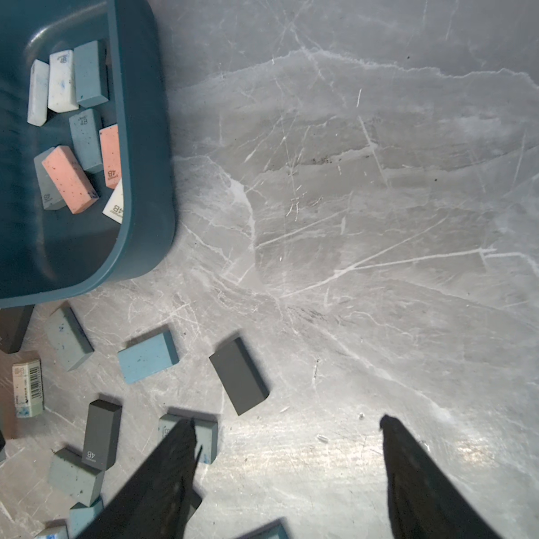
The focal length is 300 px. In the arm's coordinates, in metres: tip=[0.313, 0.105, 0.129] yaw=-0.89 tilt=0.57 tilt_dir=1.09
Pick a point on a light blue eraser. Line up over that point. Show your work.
Light blue eraser: pixel (150, 356)
Where the gripper would land: (332, 351)
Gap right in the image ≈ -0.138 m
Gap up in the image ≈ -0.009 m
Image right, in the arm's axes = (cos(yaw), sin(yaw)) = (cos(-0.89), sin(-0.89)) = (0.629, -0.777)
Image up, in the arm's axes = (-sin(yaw), cos(yaw)) = (0.777, 0.629)
Move = gap right · image right + gap up · image up = -0.138 · (0.629, -0.777) + (-0.009) · (0.777, 0.629) = (-0.094, 0.102) m
New position = tip + move = (0.313, 0.105) + (-0.094, 0.102) = (0.219, 0.207) m
Distance to move = √((-0.094)² + 0.102²) = 0.139 m
Lined up before moving (within 0.02 m)? 0.139 ≥ 0.02, so no
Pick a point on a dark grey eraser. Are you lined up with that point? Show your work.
Dark grey eraser: pixel (105, 412)
Where the gripper would land: (332, 351)
Gap right in the image ≈ -0.177 m
Gap up in the image ≈ -0.053 m
Image right, in the arm's axes = (cos(yaw), sin(yaw)) = (cos(-0.89), sin(-0.89)) = (0.629, -0.777)
Image up, in the arm's axes = (-sin(yaw), cos(yaw)) = (0.777, 0.629)
Move = gap right · image right + gap up · image up = -0.177 · (0.629, -0.777) + (-0.053) · (0.777, 0.629) = (-0.153, 0.104) m
New position = tip + move = (0.313, 0.105) + (-0.153, 0.104) = (0.160, 0.209) m
Distance to move = √((-0.153)² + 0.104²) = 0.185 m
Lined up (within 0.02 m)? 0.185 ≥ 0.02, so no
